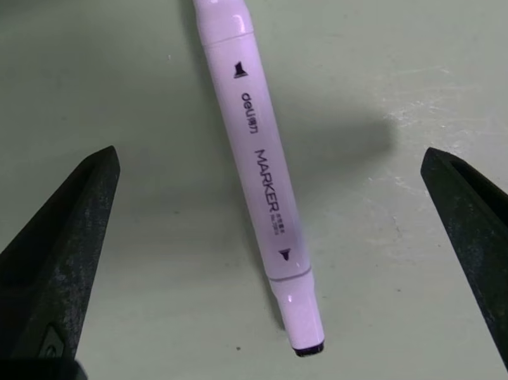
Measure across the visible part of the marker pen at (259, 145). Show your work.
Physical size ≈ 1.5 cm
Edges: (233, 152), (281, 140)
Size in the image = √((281 - 233)² + (152 - 140)²) = 49 px
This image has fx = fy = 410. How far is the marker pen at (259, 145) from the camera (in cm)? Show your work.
Distance from the camera = focal length · physical size / size in the image = 410 · 1.5 / 49 = 12.6 cm
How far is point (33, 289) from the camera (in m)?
0.072
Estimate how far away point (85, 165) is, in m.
0.110
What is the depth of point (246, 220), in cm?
15.0
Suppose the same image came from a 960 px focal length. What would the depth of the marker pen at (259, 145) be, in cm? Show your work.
Distance from the camera = focal length · physical size / size in the image = 960 · 1.5 / 49 = 29.4 cm
